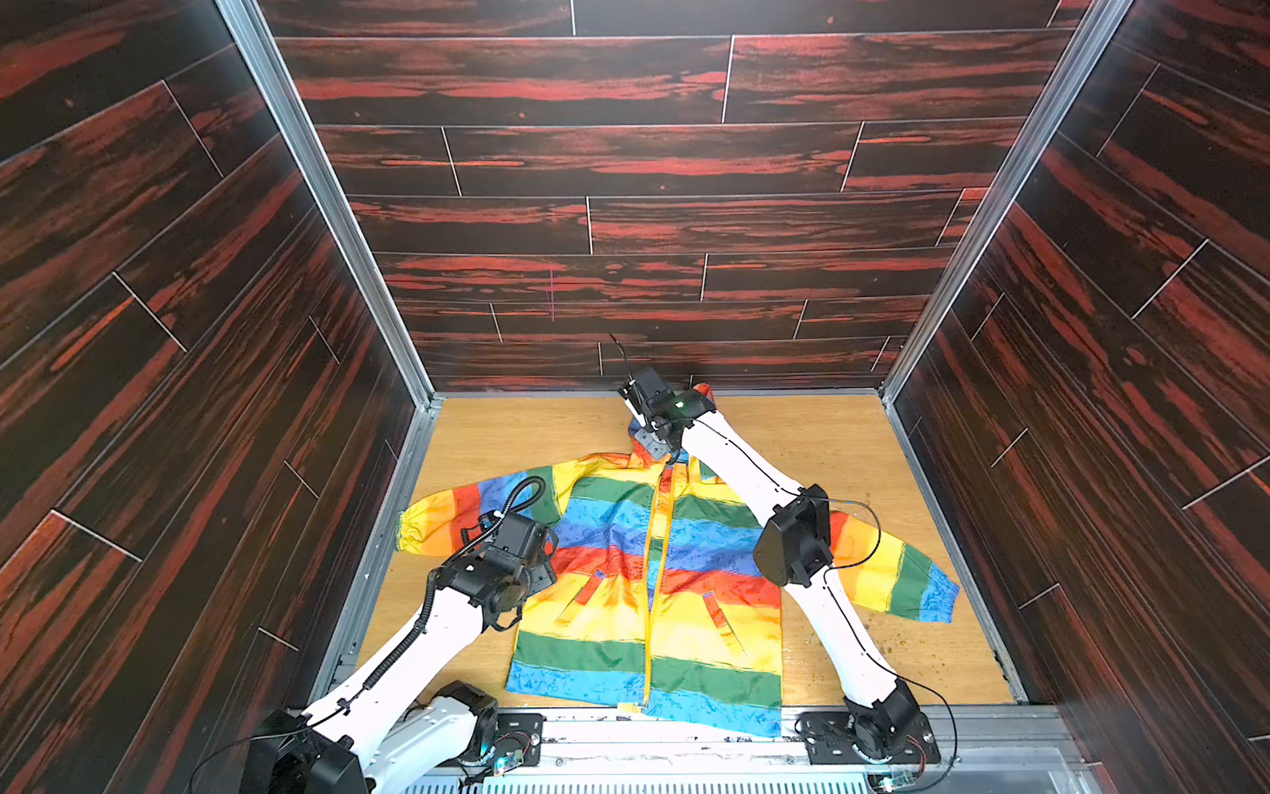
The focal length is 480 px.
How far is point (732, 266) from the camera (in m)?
0.965
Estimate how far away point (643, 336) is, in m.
1.106
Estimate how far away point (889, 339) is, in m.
1.137
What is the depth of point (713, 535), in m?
0.984
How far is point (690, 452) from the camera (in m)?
0.719
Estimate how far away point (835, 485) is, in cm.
106.1
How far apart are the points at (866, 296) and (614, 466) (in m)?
0.653
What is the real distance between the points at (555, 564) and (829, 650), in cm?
50.1
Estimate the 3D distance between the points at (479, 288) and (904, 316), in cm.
92.8
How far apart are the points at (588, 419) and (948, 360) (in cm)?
79.8
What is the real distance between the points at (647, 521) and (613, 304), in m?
0.459
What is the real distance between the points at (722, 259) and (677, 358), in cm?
27.6
